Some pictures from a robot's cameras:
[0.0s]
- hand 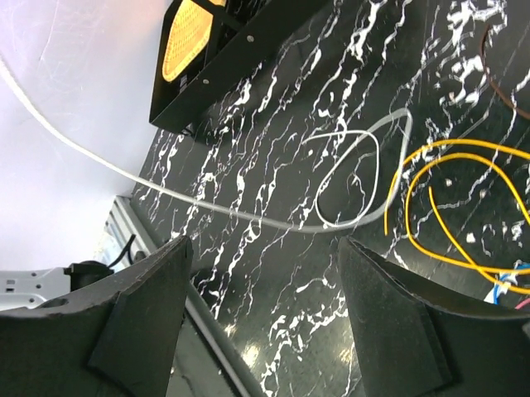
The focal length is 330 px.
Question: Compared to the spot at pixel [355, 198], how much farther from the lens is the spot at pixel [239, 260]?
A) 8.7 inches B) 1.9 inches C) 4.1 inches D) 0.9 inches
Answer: C

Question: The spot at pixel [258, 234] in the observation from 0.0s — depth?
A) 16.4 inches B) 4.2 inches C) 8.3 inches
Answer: A

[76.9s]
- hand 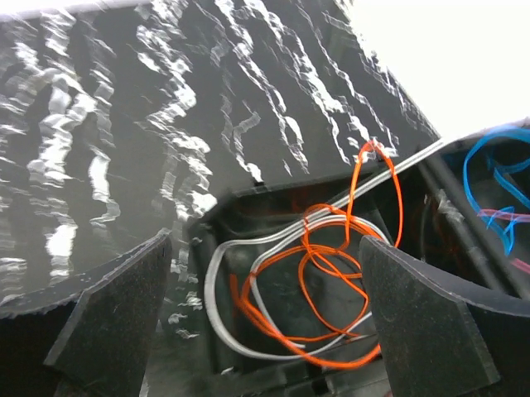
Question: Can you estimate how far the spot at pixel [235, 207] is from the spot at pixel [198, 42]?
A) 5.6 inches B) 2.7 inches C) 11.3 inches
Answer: C

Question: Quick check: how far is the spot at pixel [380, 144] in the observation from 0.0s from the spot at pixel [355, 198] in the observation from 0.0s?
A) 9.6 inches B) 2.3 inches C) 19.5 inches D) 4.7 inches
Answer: B

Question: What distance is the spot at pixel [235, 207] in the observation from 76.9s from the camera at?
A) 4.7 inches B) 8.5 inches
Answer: B

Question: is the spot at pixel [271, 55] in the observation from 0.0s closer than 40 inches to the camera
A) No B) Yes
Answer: B

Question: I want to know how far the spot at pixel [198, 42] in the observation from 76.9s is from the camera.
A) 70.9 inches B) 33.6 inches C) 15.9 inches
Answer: C

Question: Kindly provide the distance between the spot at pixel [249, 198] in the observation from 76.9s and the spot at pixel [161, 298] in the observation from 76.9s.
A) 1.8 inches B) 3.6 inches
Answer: B

